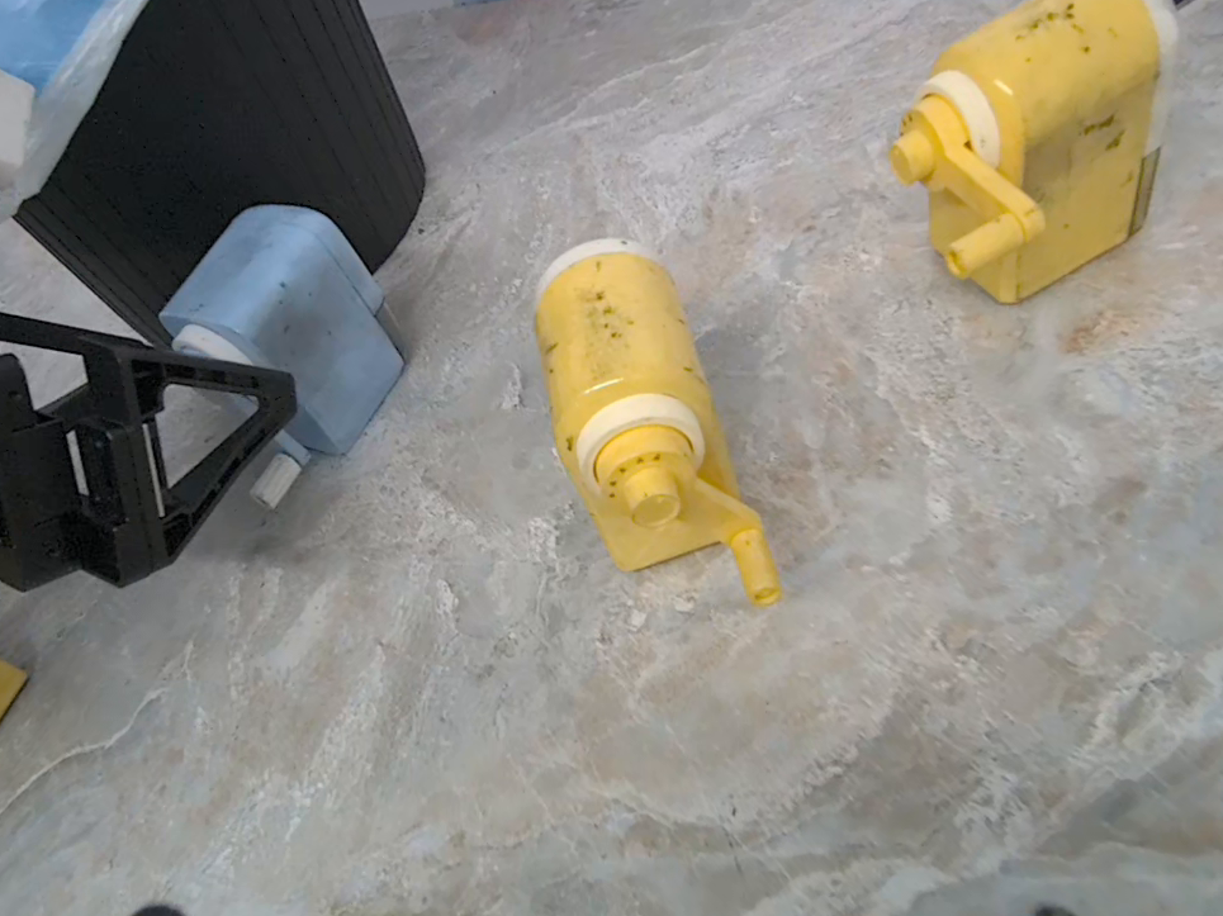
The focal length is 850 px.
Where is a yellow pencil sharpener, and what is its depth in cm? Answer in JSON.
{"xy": [640, 444], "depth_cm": 22.6}
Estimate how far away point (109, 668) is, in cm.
34.1
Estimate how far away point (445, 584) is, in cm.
31.6
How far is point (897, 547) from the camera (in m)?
0.269
